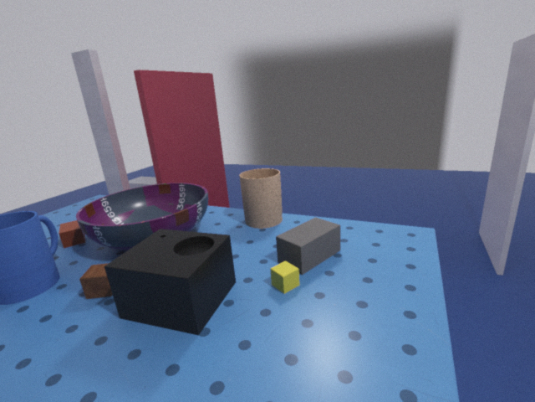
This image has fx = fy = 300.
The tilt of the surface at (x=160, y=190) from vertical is 8 deg.
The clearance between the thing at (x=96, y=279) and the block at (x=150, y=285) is 4 cm.
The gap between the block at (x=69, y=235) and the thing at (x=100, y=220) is 3 cm.
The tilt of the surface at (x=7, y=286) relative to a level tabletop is 90 deg.
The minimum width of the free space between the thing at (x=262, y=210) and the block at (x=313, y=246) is 10 cm.
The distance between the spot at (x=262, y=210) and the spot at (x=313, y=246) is 17 cm.
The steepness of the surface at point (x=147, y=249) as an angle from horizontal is 0 deg.
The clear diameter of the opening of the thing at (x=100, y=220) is 22 cm.
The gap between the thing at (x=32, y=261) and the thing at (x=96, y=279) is 7 cm.
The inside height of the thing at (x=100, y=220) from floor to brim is 7 cm.
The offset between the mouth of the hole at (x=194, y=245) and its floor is 1 cm.
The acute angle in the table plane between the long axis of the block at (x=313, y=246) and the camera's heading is 50 deg.
